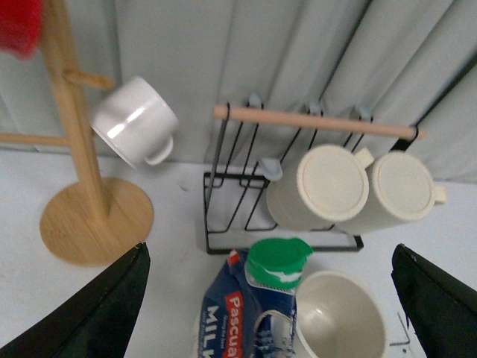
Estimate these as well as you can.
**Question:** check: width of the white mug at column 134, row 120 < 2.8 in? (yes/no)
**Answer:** no

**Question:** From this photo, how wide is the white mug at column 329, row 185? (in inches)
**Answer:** 4.2

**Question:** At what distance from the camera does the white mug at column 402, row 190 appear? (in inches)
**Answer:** 11.7

